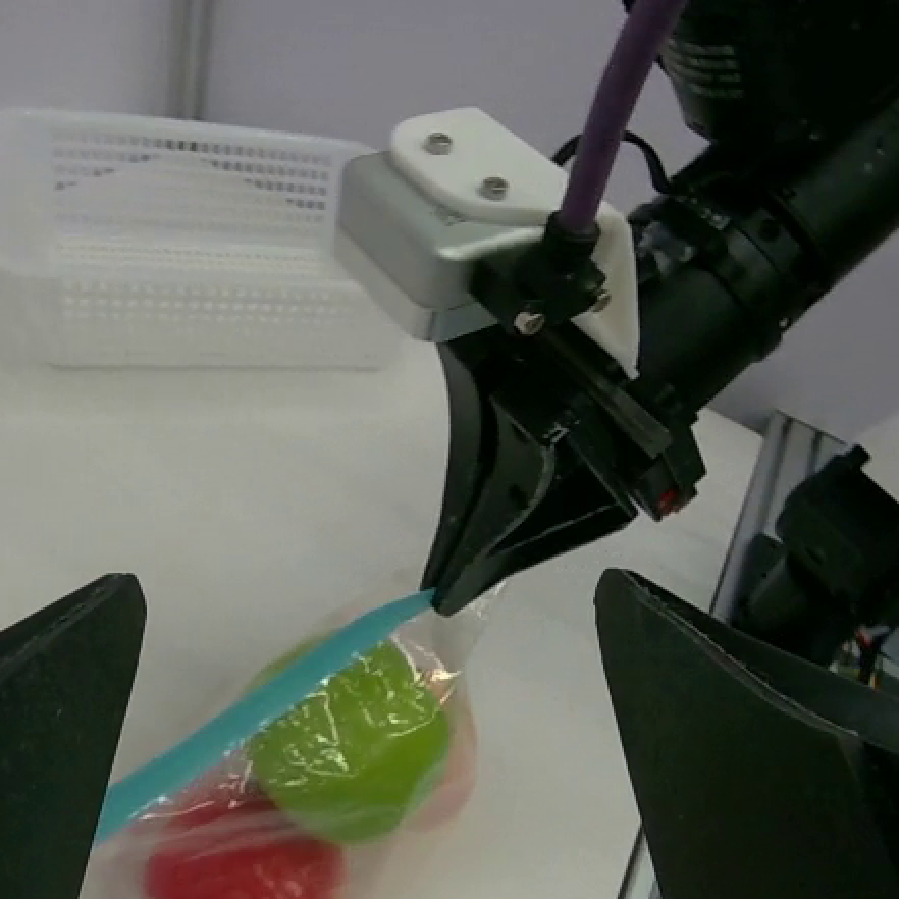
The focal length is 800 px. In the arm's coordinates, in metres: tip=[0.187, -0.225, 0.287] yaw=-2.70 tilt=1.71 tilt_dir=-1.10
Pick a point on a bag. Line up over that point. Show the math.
Bag: at (310, 785)
Spot straight below the gripper: below the image
Error right in the image ≈ 0.009 m
Error up in the image ≈ 0.043 m
Image right, in the arm's axes = (cos(yaw), sin(yaw)) = (cos(-2.70), sin(-2.70)) = (-0.904, -0.427)
Image up, in the arm's axes = (-sin(yaw), cos(yaw)) = (0.427, -0.904)
Move = error right * image right + error up * image up = 0.009 * (-0.904, -0.427) + 0.043 * (0.427, -0.904) = (0.010, -0.043) m
Target = tip + move = (0.187, -0.225) + (0.010, -0.043) = (0.197, -0.268) m
Length of the move = sqrt(0.010^2 + (-0.043)^2) = 0.044 m
Lined up already (within 0.02 m)? 0.044 >= 0.02, so no
